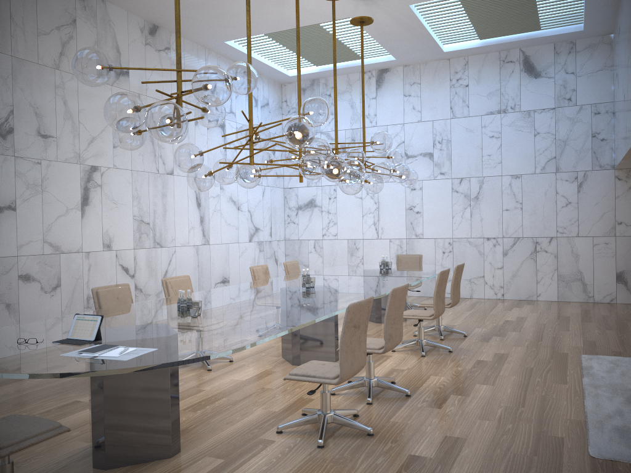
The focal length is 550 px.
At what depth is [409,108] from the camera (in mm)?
11791

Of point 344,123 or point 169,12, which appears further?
point 344,123

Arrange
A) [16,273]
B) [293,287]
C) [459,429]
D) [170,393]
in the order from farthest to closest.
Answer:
[16,273] → [293,287] → [459,429] → [170,393]

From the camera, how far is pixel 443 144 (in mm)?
11500

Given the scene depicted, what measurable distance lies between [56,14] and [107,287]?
14.1 ft

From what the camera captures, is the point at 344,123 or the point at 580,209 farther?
the point at 344,123

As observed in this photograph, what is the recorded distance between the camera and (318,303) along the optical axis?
16.3 feet

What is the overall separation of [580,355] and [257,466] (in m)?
4.40

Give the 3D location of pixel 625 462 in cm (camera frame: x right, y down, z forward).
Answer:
(196, 143, 345)

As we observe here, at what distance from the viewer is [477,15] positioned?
30.7 ft

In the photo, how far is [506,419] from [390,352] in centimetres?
241

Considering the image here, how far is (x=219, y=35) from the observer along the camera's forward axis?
974cm

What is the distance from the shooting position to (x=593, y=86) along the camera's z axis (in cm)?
1028

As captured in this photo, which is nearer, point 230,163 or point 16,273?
point 230,163

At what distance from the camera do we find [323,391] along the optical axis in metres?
4.13

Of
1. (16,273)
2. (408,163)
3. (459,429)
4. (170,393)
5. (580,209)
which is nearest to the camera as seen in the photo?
(170,393)

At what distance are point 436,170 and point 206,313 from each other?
26.6ft

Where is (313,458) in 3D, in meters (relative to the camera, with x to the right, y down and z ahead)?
(-0.01, 1.47, 3.61)

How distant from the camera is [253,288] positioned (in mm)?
6365

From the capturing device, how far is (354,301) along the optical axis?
16.6 ft

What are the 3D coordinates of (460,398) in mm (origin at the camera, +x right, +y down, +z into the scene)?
(1271, 1423, 4807)

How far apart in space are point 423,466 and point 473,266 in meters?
8.29

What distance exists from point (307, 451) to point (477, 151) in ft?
28.9
